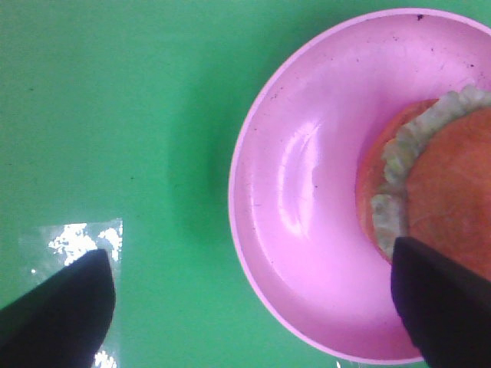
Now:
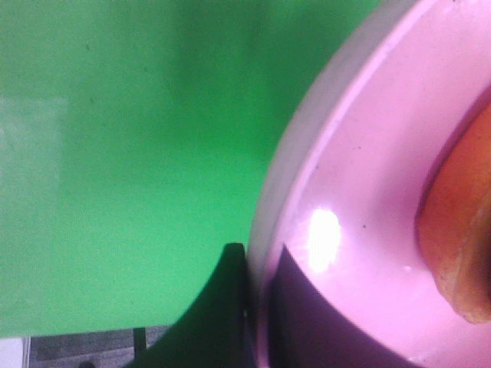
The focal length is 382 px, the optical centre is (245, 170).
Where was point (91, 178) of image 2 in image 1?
[132, 292]
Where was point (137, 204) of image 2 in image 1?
[170, 310]
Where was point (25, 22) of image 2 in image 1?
[78, 190]
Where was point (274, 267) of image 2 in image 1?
moved
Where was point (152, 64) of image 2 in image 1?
[166, 200]
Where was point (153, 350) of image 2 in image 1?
on the gripper
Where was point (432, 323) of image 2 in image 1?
out of view
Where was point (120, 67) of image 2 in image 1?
[143, 207]
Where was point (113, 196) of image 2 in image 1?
[149, 306]
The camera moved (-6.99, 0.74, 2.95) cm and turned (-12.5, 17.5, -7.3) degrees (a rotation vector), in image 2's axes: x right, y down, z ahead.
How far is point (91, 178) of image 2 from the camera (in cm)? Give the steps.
Match in image 1: (132, 292)
Lens distortion: small
With the camera's turn undone = (132, 292) rotated by (12.5, -17.5, 7.3) degrees = (-15, 191)
Disparity in x = -15 − 91 = -106 px
Pixels from centre = -15 − 245 = -260 px
Depth = (focal length × move right − pixels from centre × move ahead) ÷ disparity = (382 × (-6.99) − (-260) × 2.95) ÷ (-106) = (-2670.18 − (-767)) ÷ (-106) = -1903.18 ÷ (-106) = 18.0 cm
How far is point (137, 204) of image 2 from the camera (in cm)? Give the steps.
Match in image 1: (170, 310)
Lens distortion: small
With the camera's turn undone = (170, 310) rotated by (12.5, -17.5, 7.3) degrees = (31, 213)
Disparity in x = 31 − 137 = -106 px
Pixels from centre = 31 − 245 = -214 px
Depth = (focal length × move right − pixels from centre × move ahead) ÷ disparity = (382 × (-6.99) − (-214) × 2.95) ÷ (-106) = (-2670.18 − (-631.3)) ÷ (-106) = -2038.88 ÷ (-106) = 19.2 cm
